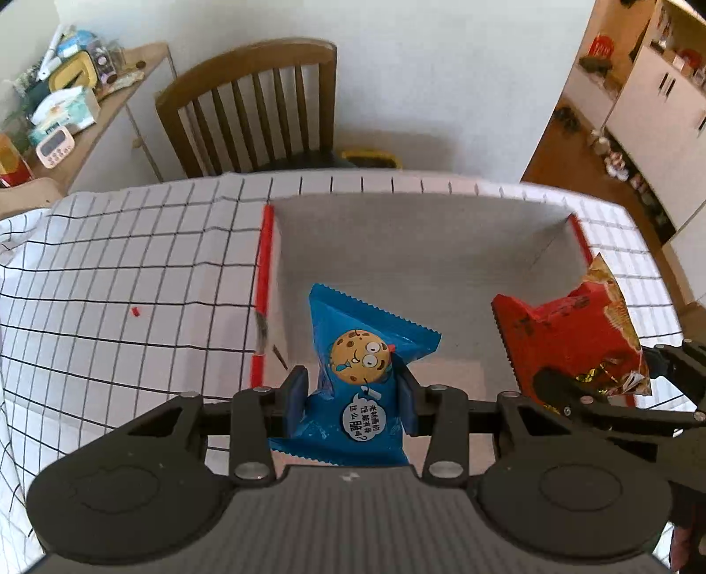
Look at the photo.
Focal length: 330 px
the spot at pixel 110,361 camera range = 0.287m
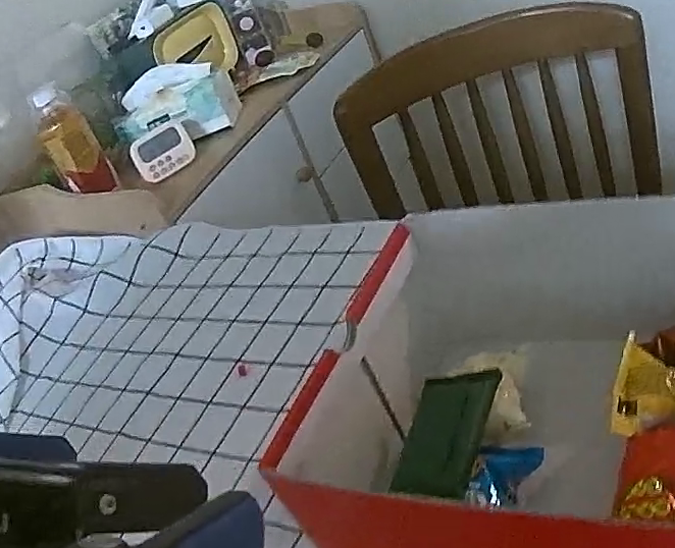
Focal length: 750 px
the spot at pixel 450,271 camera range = 0.509m
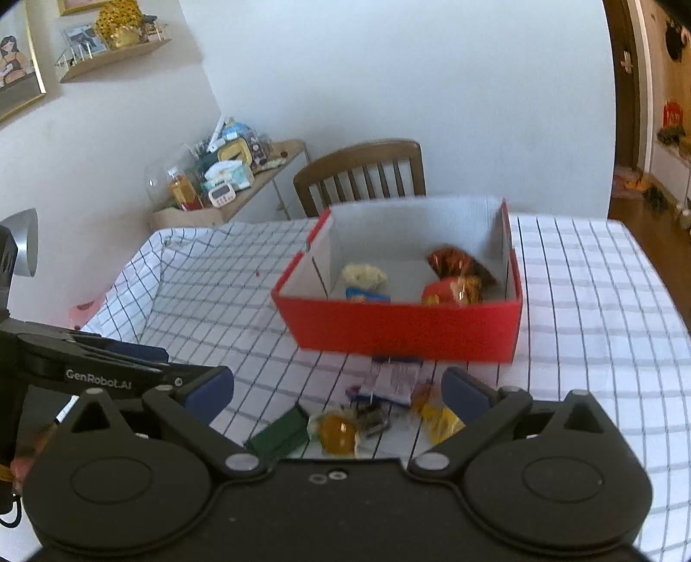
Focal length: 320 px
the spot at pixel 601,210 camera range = 0.991m
